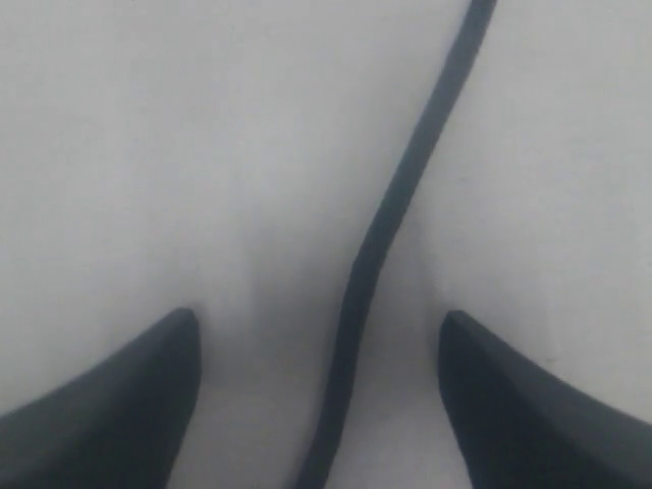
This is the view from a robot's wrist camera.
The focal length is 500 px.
camera-to-point (338, 303) distance: 0.129 m
point (645, 367) to point (338, 303) straight line: 0.082 m
lens-to-point (645, 367) distance: 0.132 m
